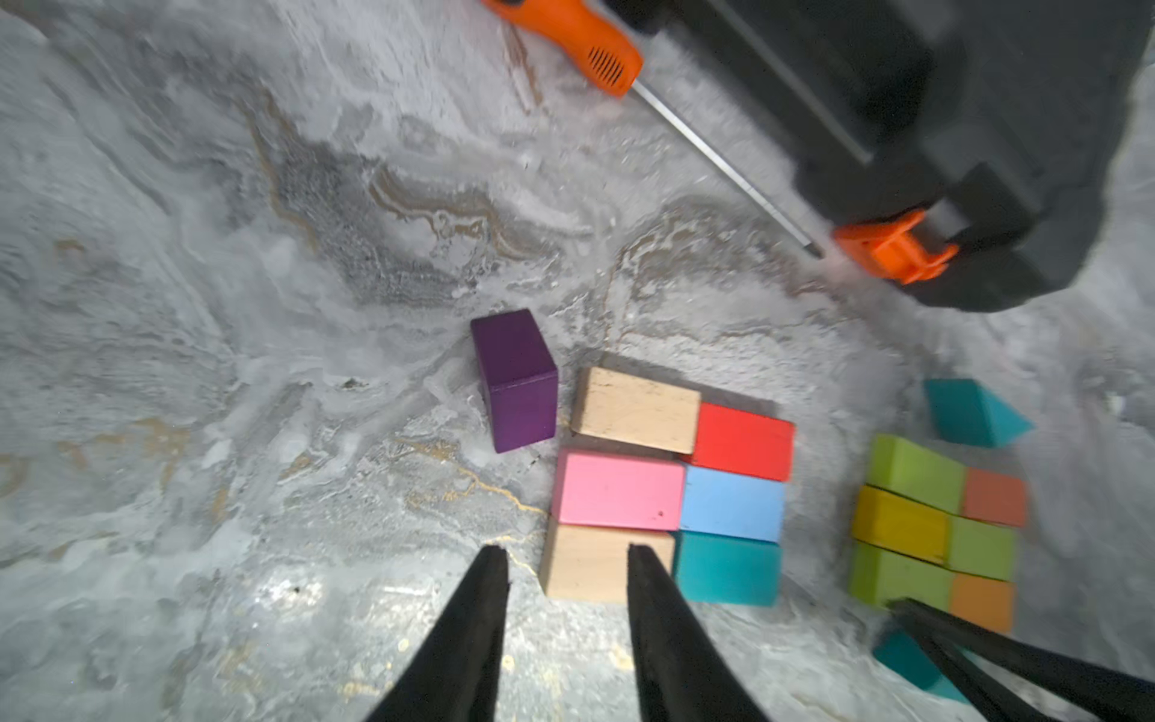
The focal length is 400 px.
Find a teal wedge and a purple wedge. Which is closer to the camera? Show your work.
Teal wedge: at (974, 411), depth ≈ 24.4 cm
Purple wedge: at (517, 382), depth ≈ 15.8 cm
Comparison: 15.8 < 24.4
Answer: purple wedge
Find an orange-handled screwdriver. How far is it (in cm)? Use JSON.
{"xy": [574, 43], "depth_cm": 19.2}
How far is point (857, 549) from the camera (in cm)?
23.9
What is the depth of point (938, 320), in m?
0.274
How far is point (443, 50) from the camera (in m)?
0.190
